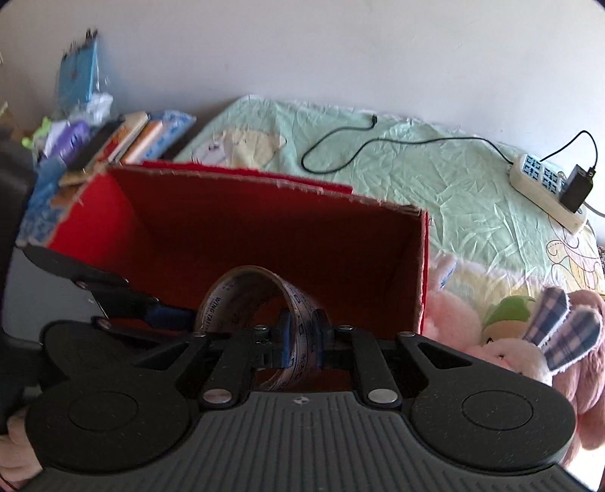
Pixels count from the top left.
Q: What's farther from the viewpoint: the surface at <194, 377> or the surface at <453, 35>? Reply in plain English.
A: Checking the surface at <194, 377> against the surface at <453, 35>, the farther from the camera turns out to be the surface at <453, 35>.
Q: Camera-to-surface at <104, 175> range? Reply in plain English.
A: From the lens, the surface at <104, 175> is about 216 mm away.
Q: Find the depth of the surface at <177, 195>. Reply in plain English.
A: Along the camera's viewing axis, the surface at <177, 195> is 224 mm out.
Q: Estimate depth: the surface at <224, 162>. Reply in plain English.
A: The z-distance from the camera to the surface at <224, 162> is 396 mm.
